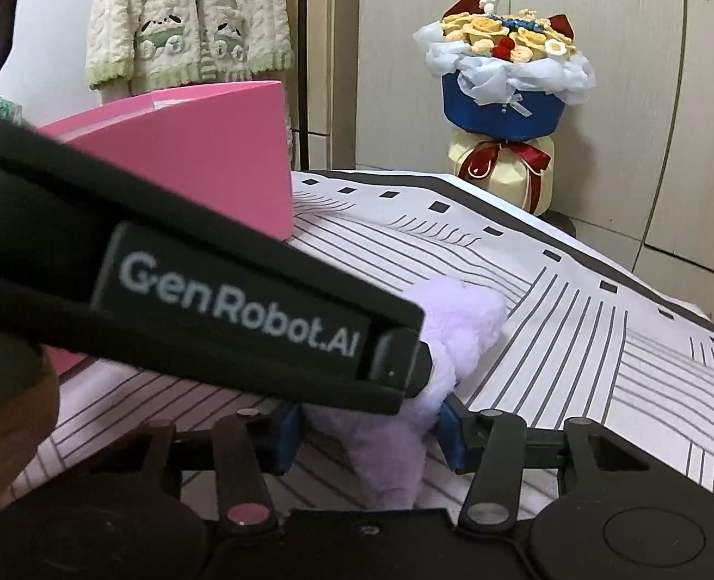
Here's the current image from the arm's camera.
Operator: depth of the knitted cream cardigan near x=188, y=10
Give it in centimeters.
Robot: About 75.1 centimeters.
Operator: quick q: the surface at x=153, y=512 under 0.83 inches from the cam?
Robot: No.
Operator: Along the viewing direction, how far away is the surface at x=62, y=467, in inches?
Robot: About 5.1 inches.
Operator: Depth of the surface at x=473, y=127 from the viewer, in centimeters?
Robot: About 56.2 centimeters.
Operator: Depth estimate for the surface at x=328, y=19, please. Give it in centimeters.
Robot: About 93.7 centimeters.
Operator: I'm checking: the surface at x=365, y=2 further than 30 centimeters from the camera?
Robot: Yes.
